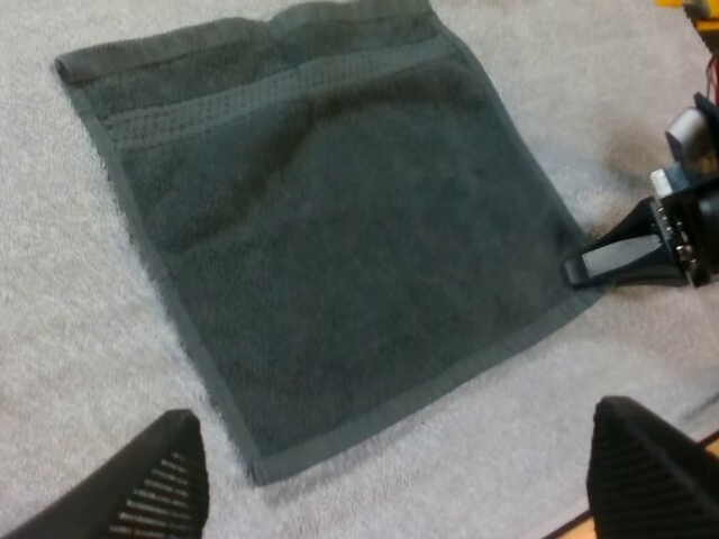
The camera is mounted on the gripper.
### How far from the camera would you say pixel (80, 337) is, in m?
approx. 0.355 metres

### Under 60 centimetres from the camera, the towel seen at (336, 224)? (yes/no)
yes

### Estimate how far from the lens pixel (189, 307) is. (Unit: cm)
approx. 38.0 centimetres

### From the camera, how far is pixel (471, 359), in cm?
approx. 43.1 centimetres

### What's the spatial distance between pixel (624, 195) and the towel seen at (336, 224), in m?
approx. 0.245 metres

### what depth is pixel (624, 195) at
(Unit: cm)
approx. 53.7 centimetres

